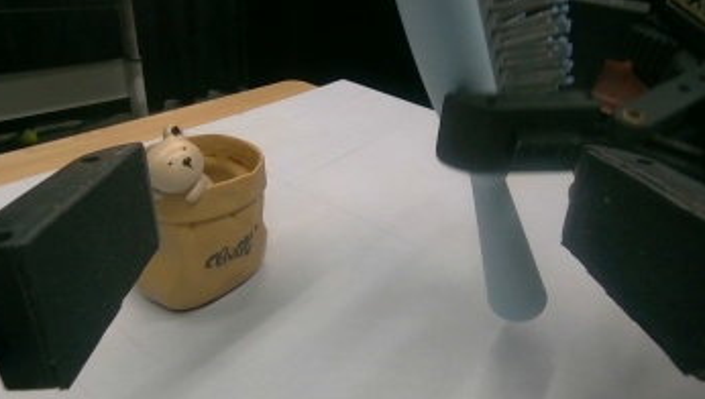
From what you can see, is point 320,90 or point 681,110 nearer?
point 681,110

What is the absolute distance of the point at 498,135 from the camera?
0.390 feet

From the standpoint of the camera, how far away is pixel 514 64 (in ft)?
0.421

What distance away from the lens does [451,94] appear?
0.401ft

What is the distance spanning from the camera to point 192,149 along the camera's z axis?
0.683 feet

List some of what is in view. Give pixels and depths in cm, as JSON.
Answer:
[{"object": "small yellow bag-shaped cup", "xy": [206, 224], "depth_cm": 23.0}, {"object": "handle", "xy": [506, 259], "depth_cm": 20.6}]

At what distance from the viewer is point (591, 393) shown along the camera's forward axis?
23.8 cm

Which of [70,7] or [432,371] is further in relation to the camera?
[70,7]

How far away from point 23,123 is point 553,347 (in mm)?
2121

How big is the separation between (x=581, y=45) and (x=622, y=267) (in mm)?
118

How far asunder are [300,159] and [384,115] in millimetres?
169

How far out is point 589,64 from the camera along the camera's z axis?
0.170 metres

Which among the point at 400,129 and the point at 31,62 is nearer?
the point at 400,129

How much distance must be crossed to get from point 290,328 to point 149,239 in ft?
0.569

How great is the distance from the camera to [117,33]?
160.3cm

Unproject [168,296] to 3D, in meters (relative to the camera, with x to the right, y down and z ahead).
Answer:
(-0.101, 0.053, 0.240)

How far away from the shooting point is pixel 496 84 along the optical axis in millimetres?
130

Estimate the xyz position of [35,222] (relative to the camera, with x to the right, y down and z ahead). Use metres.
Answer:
(-0.044, 0.003, 0.060)
